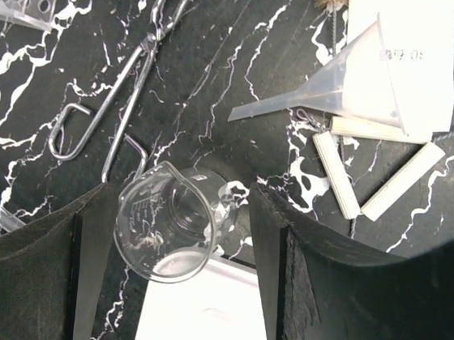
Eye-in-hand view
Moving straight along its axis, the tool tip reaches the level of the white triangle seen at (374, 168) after 2 in.
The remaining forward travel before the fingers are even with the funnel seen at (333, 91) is 3 in.
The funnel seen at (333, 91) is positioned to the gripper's right.
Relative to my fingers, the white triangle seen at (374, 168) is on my right.
